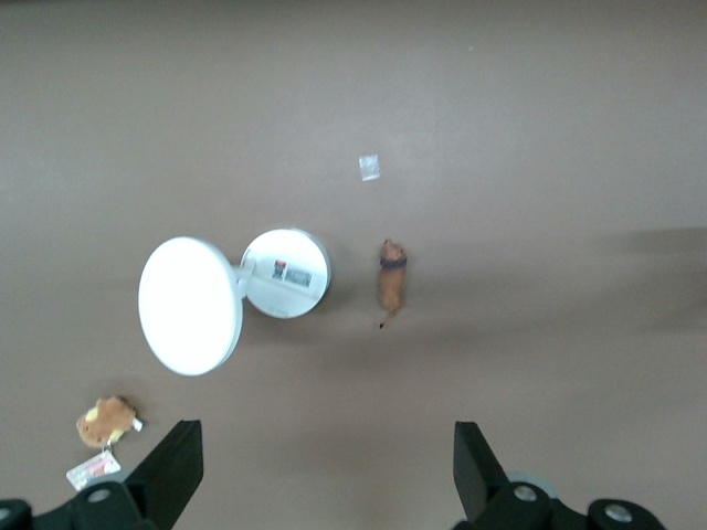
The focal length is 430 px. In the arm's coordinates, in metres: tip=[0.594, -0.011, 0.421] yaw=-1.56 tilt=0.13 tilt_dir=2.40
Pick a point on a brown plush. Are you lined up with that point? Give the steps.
Brown plush: pixel (393, 258)
Going straight down, the gripper lands at: (376, 258)
Gap right in the picture ≈ 0.023 m
Gap up in the picture ≈ 0.011 m
Picture right, in the arm's axes = (cos(yaw), sin(yaw)) = (cos(-1.56), sin(-1.56)) = (0.011, -1.000)
Picture up, in the arm's axes = (-sin(yaw), cos(yaw)) = (1.000, 0.011)
Move = gap right · picture right + gap up · picture up = 0.023 · (0.011, -1.000) + 0.011 · (1.000, 0.011) = (0.011, -0.023) m
New position = tip + move = (0.594, -0.011) + (0.011, -0.023) = (0.605, -0.034) m
Length of the move = √(0.011² + (-0.023)²) = 0.025 m
Lined up (within 0.02 m)? 0.025 ≥ 0.02, so no
